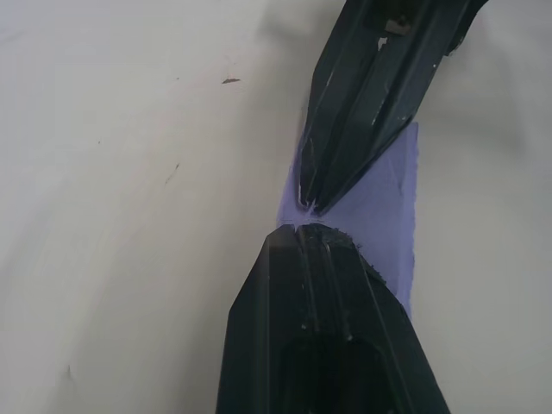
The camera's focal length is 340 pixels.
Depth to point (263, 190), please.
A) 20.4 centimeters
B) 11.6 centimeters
B
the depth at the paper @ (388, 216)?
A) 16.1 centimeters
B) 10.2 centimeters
B
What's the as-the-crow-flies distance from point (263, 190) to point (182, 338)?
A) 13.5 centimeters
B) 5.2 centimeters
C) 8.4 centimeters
B
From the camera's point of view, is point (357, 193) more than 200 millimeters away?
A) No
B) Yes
A
